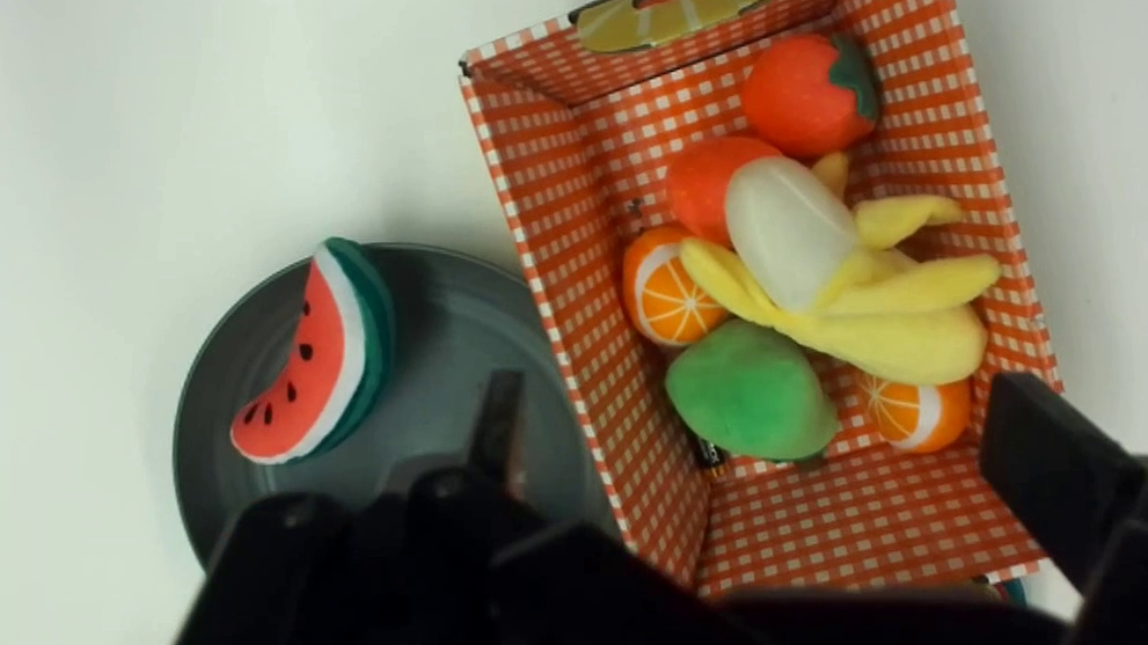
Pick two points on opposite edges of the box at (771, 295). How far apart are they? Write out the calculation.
Actual size: about 17.9 cm
Edge pixels: (560, 368), (1013, 213)
Apparent size = sqrt((1013 - 560)^2 + (368 - 213)^2) = 479 px
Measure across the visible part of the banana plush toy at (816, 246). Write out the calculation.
Actual size: about 10.6 cm
Edge pixels: (725, 207), (975, 315)
Apparent size = sqrt((975 - 725)^2 + (315 - 207)^2) = 272 px
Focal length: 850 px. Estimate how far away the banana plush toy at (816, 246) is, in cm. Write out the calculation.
Distance from the camera = focal length * actual size / apparent size = 850 * 10.6 / 272 = 33.1 cm
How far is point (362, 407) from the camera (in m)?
0.41
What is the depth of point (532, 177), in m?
0.35
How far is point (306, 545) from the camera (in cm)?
10.1
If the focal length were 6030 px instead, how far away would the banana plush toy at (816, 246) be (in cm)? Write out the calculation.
Distance from the camera = focal length * actual size / apparent size = 6030 * 10.6 / 272 = 235.0 cm
